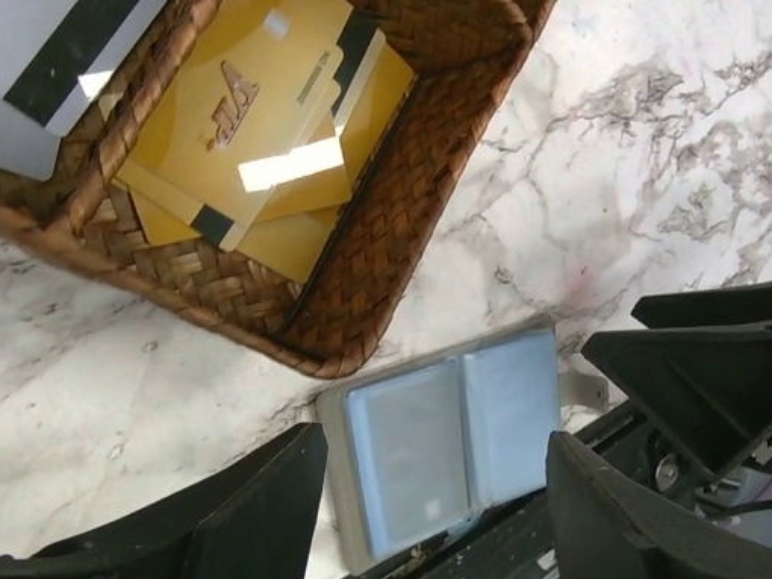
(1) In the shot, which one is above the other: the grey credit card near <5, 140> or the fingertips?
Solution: the grey credit card near <5, 140>
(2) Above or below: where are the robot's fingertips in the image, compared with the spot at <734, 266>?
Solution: below
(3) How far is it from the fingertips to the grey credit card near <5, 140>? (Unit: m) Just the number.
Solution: 0.175
